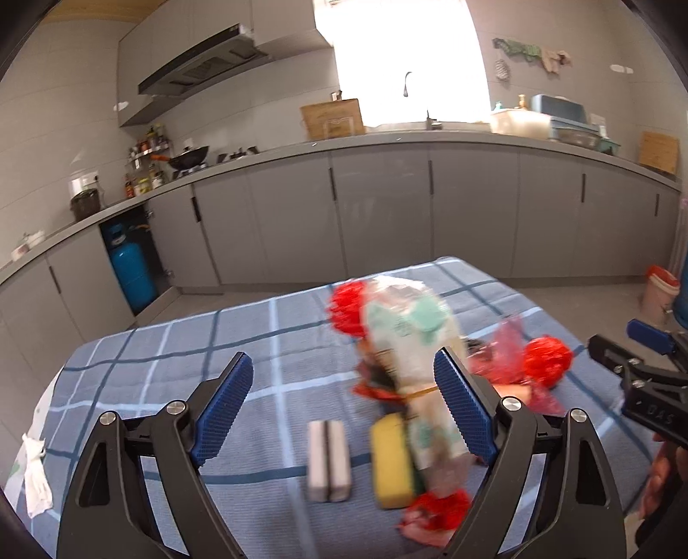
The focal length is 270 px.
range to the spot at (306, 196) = 118.3 cm.
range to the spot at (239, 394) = 9.4 cm.
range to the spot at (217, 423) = 7.2 cm.
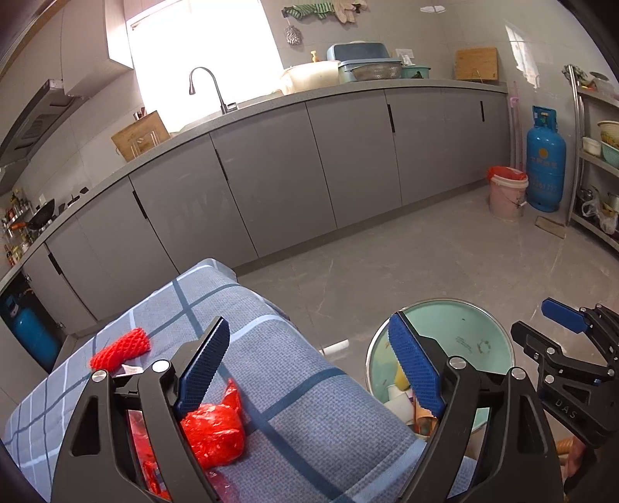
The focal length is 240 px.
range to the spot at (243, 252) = 115.5 cm.
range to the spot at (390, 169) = 112.5 cm.
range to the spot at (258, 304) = 29.4 cm.
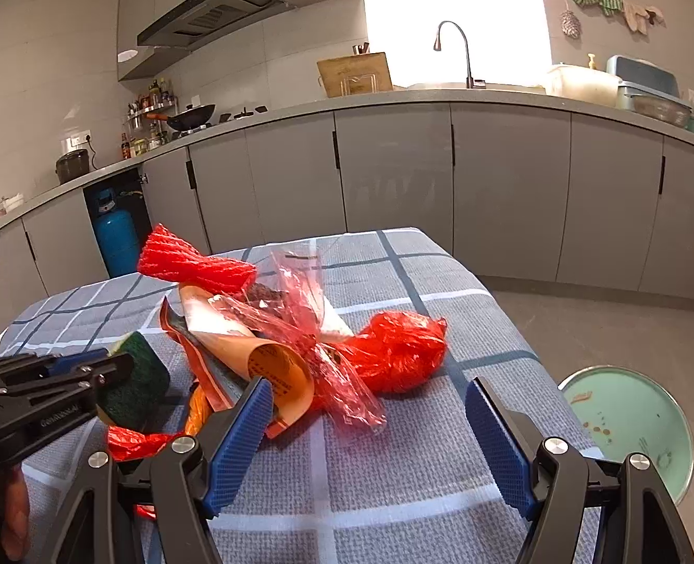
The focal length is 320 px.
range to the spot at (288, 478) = 16.2 cm.
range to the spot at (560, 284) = 106.2 cm.
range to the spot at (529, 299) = 111.0 cm.
